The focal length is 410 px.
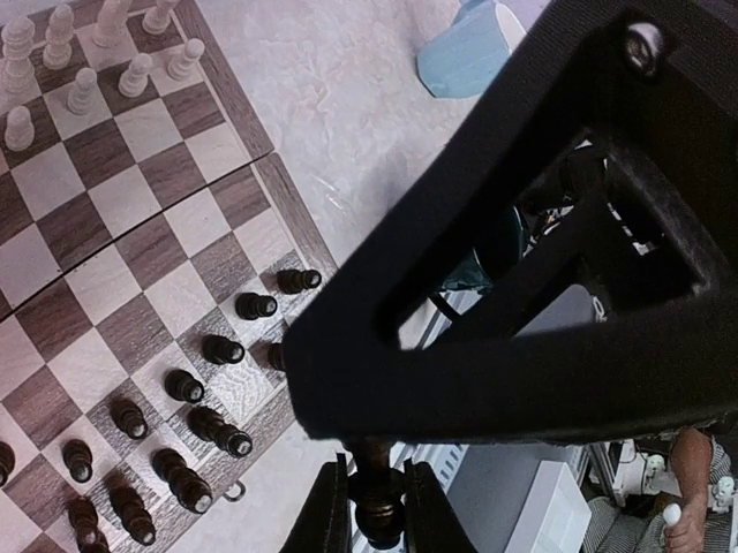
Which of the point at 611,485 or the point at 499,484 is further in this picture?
the point at 611,485

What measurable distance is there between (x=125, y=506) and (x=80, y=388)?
59 mm

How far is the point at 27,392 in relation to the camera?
0.133 m

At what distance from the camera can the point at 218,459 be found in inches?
7.82

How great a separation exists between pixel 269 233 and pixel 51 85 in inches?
6.05

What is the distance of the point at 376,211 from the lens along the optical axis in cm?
33.7

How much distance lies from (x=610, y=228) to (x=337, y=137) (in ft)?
0.857

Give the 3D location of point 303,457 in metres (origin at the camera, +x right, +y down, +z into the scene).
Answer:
(-0.046, 0.127, 0.264)

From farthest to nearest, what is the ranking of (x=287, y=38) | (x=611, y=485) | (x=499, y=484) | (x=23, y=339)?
(x=611, y=485)
(x=499, y=484)
(x=287, y=38)
(x=23, y=339)

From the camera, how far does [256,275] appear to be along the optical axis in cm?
22.7

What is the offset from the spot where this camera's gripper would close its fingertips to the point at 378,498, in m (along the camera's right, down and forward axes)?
(0.001, -0.003, -0.015)

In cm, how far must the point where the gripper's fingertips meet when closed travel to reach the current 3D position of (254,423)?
14.4

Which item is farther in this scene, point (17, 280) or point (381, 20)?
point (381, 20)

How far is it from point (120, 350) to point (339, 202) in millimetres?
195

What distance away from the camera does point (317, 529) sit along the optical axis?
6.4 cm

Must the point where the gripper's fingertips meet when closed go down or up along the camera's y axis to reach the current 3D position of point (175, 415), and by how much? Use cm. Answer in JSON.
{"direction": "down", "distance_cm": 2.1}

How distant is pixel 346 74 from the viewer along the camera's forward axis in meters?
0.327

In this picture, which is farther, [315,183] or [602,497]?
[602,497]

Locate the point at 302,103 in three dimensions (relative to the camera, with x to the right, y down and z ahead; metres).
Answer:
(-0.052, -0.134, 0.293)

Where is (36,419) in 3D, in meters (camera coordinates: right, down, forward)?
(-0.153, 0.066, 0.134)

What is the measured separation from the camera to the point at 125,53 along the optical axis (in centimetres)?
17.5

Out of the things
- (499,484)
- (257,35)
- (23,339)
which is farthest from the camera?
(499,484)

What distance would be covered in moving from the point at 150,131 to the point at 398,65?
28.1 cm

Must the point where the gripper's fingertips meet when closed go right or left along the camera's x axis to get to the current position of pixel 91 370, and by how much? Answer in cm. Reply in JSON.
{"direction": "left", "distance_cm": 13.3}

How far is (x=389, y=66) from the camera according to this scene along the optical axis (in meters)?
0.370

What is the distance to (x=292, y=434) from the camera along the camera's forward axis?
0.260m

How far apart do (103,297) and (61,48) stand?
0.427 feet
